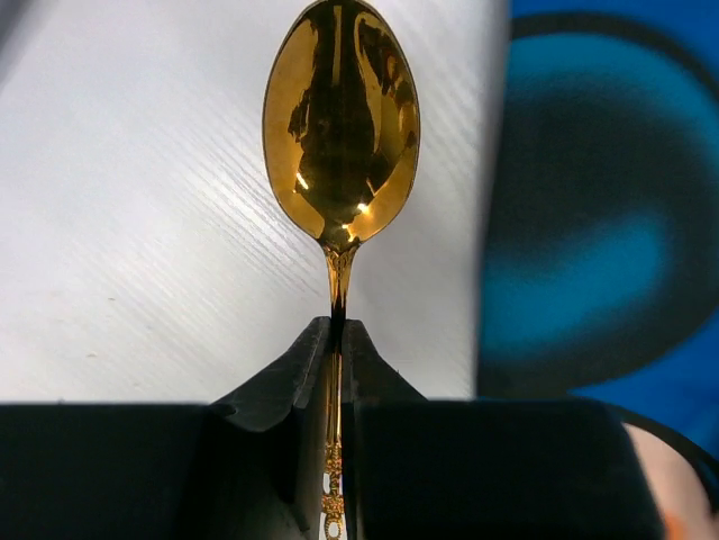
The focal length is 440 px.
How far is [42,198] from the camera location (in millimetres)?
175

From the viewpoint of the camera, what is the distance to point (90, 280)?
187 mm

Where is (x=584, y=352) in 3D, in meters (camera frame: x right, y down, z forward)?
(0.096, 0.031, 0.182)

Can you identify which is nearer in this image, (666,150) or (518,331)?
(666,150)

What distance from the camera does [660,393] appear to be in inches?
7.34

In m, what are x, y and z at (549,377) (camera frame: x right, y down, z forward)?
(0.084, 0.043, 0.188)

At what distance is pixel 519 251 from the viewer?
167 mm

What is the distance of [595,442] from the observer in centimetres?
3.2

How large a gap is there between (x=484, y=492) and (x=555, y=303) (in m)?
0.161

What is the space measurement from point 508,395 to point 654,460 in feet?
0.256

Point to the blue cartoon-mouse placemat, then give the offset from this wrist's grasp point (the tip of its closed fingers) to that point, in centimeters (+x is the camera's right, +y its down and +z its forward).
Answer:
(607, 225), offset (9.9, -3.6, 1.2)

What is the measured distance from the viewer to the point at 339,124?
106 millimetres

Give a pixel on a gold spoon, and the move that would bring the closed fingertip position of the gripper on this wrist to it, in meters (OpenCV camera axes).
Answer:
(340, 124), offset (0.002, -0.054, -0.043)

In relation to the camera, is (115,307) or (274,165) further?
(115,307)

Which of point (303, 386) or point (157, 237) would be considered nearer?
point (303, 386)

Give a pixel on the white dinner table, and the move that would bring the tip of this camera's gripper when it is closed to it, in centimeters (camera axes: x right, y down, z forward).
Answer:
[135,225], offset (-8.3, -3.8, 2.7)

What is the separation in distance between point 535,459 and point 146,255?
181 mm

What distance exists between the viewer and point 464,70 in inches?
5.74

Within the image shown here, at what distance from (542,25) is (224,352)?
0.571 feet

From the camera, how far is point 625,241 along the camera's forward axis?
16.3cm
